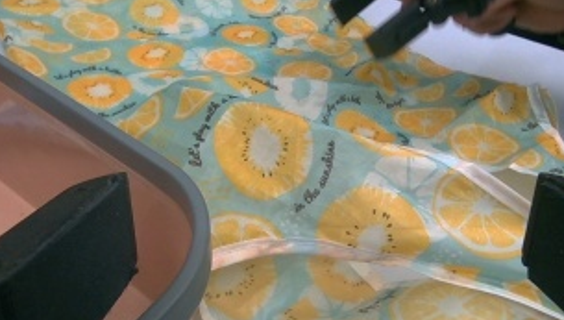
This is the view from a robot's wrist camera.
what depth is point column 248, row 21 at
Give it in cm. 42.8 centimeters.
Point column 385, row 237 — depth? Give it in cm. 18.1 centimeters.
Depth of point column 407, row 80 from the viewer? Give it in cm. 37.2 centimeters.
